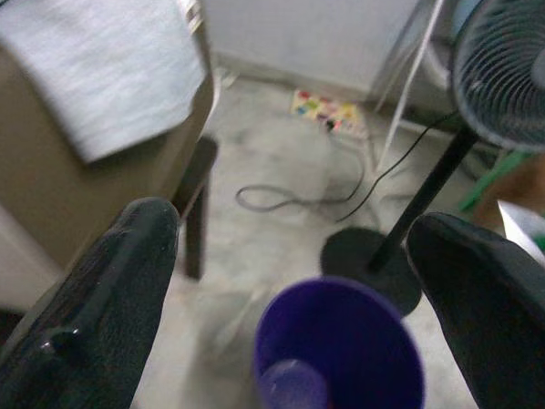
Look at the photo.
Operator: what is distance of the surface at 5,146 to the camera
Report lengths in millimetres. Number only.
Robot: 191
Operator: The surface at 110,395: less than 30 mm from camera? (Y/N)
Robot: N
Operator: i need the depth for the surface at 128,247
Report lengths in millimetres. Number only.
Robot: 72
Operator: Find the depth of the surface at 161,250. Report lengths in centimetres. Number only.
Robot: 8.6
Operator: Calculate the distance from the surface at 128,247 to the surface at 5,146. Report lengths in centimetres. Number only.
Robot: 16.8
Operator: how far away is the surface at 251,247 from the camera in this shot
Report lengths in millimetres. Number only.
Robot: 1031
